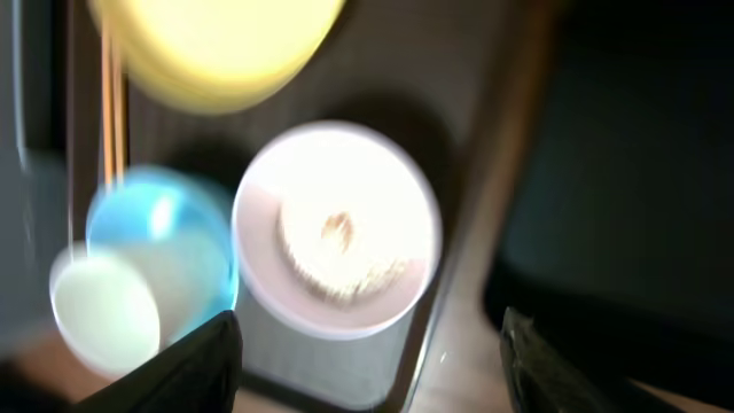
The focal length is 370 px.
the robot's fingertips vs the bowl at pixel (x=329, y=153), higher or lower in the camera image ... lower
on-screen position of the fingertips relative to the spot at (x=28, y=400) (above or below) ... above
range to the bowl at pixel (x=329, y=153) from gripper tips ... 15.9 cm
